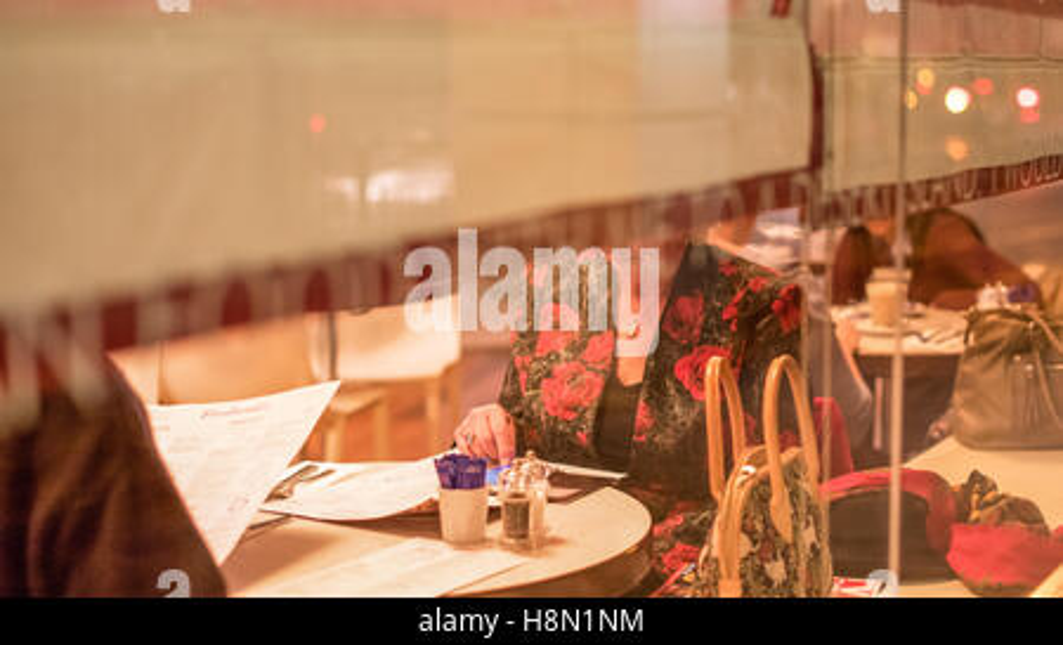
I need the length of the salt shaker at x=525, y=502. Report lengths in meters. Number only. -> 0.10
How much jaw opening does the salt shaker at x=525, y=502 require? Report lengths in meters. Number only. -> 0.05
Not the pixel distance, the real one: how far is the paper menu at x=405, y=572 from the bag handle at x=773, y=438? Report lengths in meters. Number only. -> 0.40
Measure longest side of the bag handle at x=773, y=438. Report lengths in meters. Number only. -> 0.17
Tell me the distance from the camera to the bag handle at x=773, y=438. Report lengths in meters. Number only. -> 1.64
